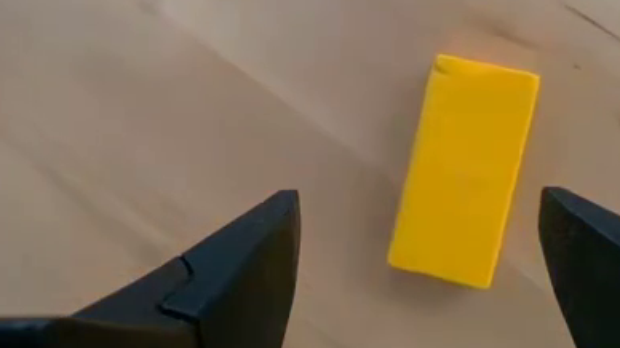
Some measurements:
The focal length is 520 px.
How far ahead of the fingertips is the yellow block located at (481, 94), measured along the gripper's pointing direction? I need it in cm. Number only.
4.1

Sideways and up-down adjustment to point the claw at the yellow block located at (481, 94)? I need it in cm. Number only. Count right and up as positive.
(+1.8, +1.2)

